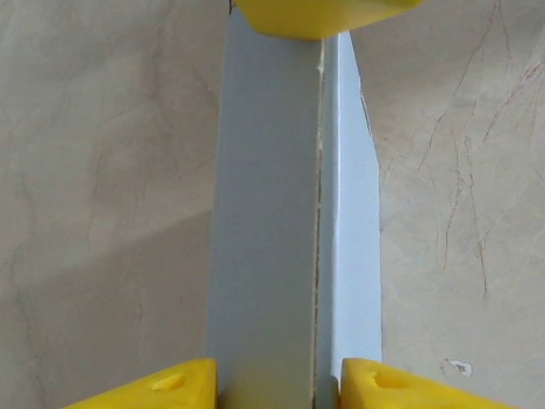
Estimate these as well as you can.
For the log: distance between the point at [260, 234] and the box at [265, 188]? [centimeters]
1.0 centimeters.
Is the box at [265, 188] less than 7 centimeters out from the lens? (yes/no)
No.
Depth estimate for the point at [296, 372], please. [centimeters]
8.8 centimeters.
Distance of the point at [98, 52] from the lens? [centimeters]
32.0 centimeters.
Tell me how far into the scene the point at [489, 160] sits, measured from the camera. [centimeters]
21.9 centimeters.
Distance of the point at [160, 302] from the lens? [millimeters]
253 millimeters.
